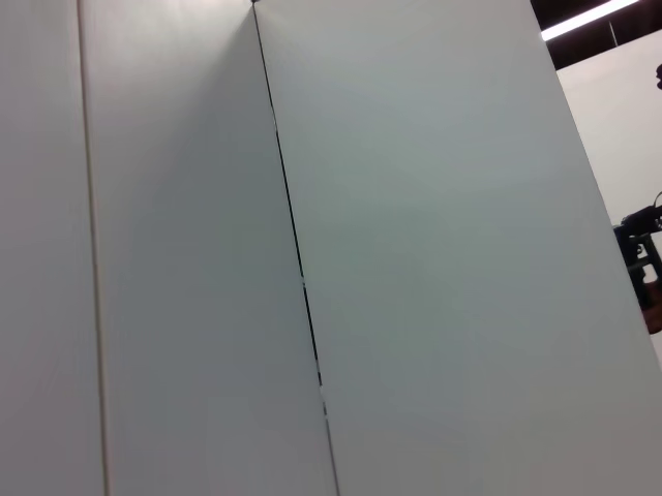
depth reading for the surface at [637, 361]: 28.0 inches
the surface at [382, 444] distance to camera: 30.9 inches
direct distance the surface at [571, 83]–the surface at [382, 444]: 134.9 inches
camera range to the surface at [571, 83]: 145.1 inches
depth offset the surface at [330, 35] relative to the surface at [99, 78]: 14.7 inches
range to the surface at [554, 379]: 29.0 inches
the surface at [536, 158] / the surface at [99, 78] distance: 20.7 inches
